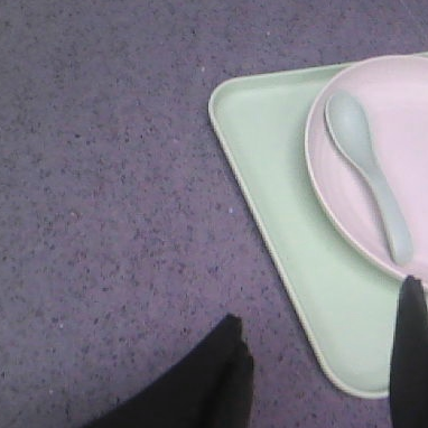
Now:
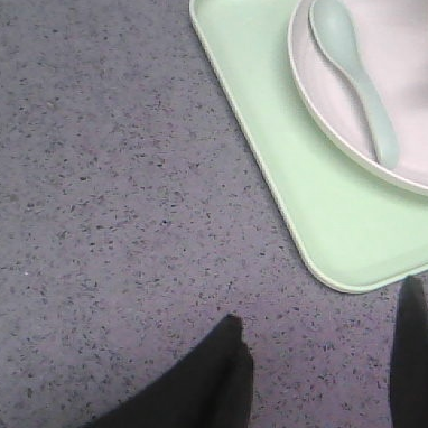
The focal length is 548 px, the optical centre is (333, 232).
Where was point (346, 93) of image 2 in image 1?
[360, 186]
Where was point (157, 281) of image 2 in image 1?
hidden
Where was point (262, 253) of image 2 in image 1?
[281, 360]
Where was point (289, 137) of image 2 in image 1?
[306, 235]
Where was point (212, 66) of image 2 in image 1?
[230, 164]
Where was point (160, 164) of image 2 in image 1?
[182, 270]
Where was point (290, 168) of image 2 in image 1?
[307, 268]
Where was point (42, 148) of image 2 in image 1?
[67, 261]
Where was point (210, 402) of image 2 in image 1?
on the gripper
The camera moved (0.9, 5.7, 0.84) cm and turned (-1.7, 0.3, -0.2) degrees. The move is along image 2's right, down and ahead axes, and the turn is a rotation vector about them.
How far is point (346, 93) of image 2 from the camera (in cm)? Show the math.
In image 1: (360, 186)
Lens distortion: small
Without the rotation = (360, 186) rotated by (1.7, -0.3, 0.2) degrees = (357, 170)
Parallax in y = 170 - 93 = 77 px
Pixels from centre = 170 - 232 = -62 px
Depth = (focal length × move down - pixels from centre × move ahead) / parallax = (548 × 5.7 - (-62) × 0.84) / 77 = (3123.6 - (-52.08)) / 77 = 3175.68 / 77 = 41.2 cm
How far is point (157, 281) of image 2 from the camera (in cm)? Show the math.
In image 1: hidden, so can't triangulate
Estimated depth ≈ 31.1 cm
